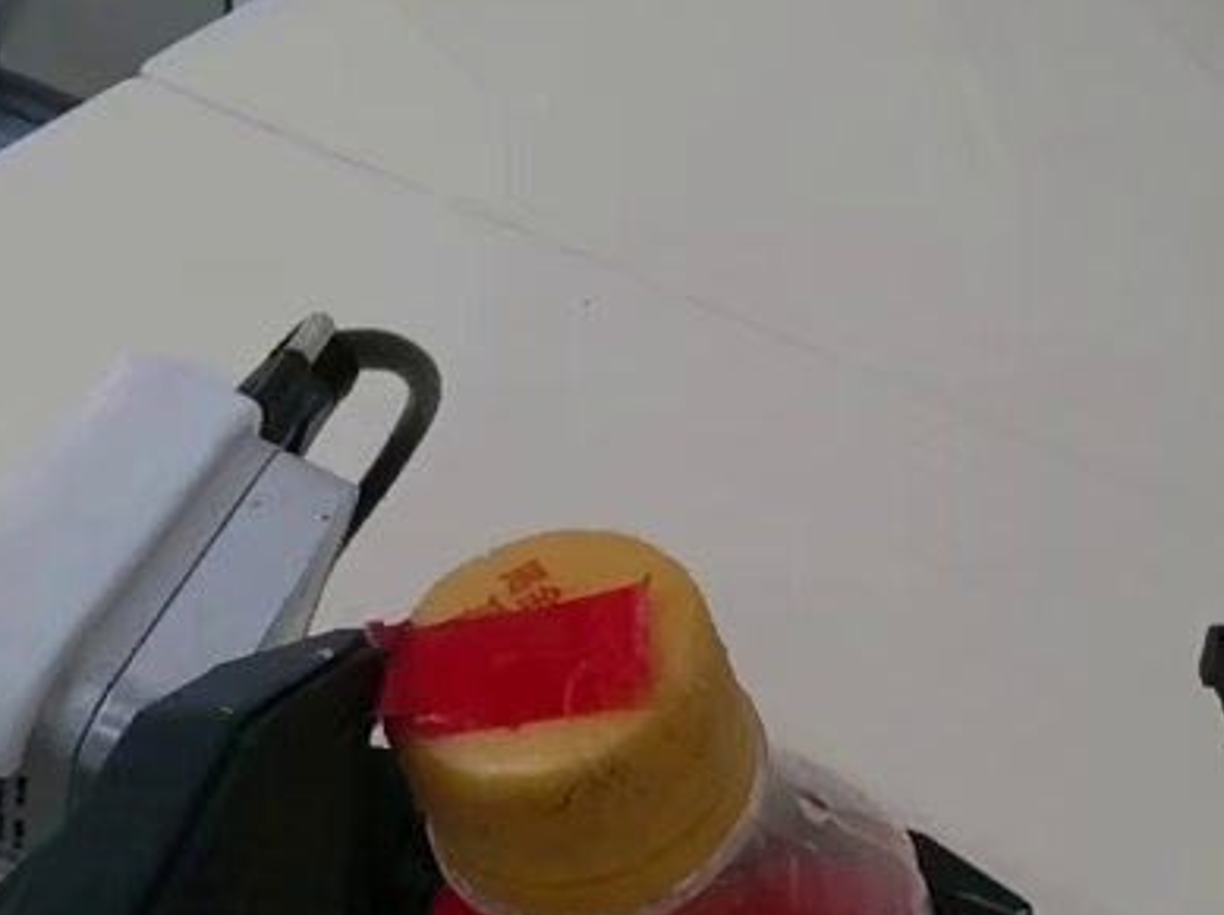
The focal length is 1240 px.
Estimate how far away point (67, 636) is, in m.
0.112
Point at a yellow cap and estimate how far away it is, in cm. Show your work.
Location: (583, 815)
Endpoints: (417, 797), (724, 658)
Size in the image = sqrt((724 - 417)**2 + (797 - 658)**2) = 337 px
Physical size ~ 2.7 cm
Depth = focal length * physical size / size in the image = 1240 * 2.7 / 337 = 9.9 cm
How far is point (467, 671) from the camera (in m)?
0.101
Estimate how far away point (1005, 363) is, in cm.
35.9
